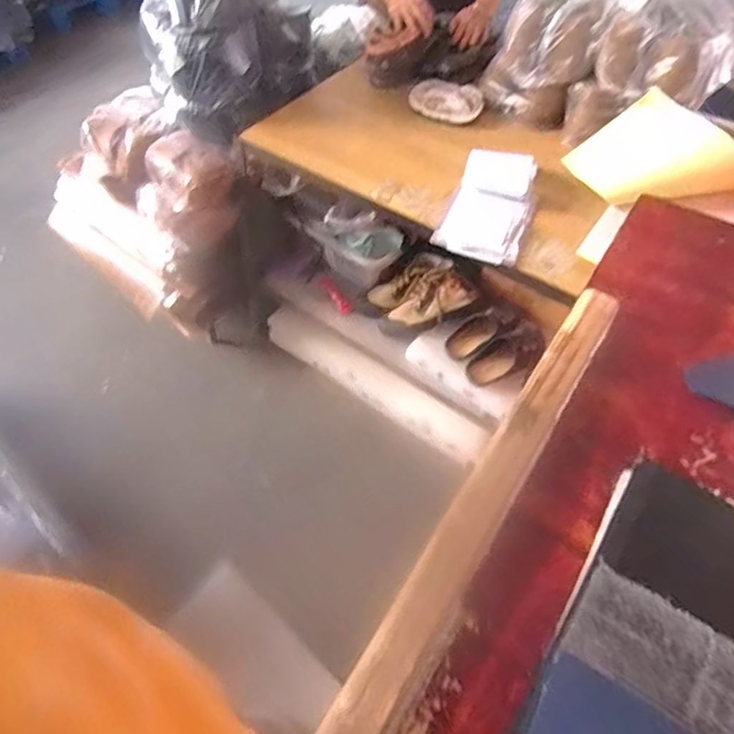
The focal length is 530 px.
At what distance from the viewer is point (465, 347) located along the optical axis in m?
1.332

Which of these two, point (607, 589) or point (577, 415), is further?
point (577, 415)

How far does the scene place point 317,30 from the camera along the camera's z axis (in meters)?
1.367

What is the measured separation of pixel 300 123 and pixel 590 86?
608mm

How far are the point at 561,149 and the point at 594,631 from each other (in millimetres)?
1017

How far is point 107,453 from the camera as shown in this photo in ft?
5.551

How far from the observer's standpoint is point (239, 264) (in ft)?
4.801

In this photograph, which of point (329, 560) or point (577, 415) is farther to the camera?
point (329, 560)

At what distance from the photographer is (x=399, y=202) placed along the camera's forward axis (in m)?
1.016

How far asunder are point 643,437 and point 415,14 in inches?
45.11

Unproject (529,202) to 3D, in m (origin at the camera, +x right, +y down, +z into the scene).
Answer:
(0.293, -0.309, 1.006)

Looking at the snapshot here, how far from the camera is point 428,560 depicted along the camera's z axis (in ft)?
1.325

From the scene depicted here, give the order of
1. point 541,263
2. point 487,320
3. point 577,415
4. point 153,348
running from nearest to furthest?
point 577,415 → point 541,263 → point 487,320 → point 153,348

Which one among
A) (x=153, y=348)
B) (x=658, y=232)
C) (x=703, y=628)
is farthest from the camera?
(x=153, y=348)

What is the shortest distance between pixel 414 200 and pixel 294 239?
1.613 feet

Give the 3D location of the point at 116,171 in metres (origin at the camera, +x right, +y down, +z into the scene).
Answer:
(-0.666, -0.518, 1.287)

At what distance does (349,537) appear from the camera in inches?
59.77

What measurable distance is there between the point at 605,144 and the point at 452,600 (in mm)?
938

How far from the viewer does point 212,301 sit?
1531mm

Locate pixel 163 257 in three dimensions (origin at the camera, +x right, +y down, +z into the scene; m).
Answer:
(-0.554, -0.297, 1.343)

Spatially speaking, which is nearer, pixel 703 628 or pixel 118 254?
pixel 703 628

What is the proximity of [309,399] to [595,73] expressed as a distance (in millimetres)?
1075

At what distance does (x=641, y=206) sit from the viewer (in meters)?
0.681
